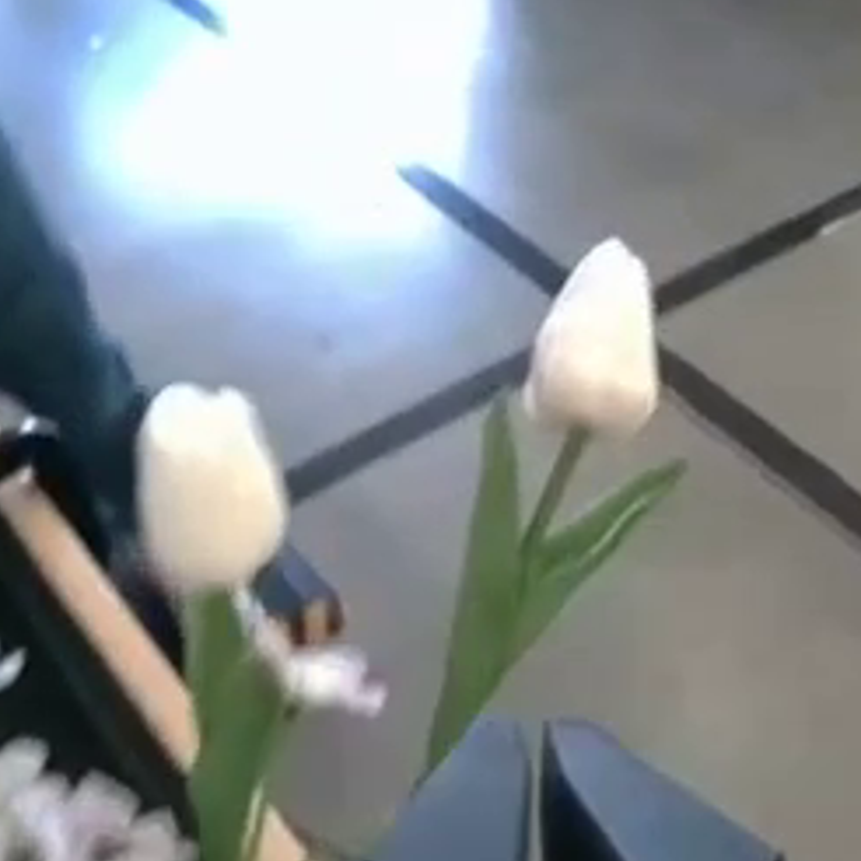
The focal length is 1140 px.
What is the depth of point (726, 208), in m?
2.256
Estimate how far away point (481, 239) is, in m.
2.225
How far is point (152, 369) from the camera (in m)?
2.030
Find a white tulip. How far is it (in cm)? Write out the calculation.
Pixel: (215, 495)
Endpoints: (211, 390), (211, 586)
Size in pixels = 586 - 390 = 196 px
Actual size ≈ 4.4 cm
Depth = focal length · actual size / size in pixels = 1140 · 4.4 / 196 = 25.6 cm
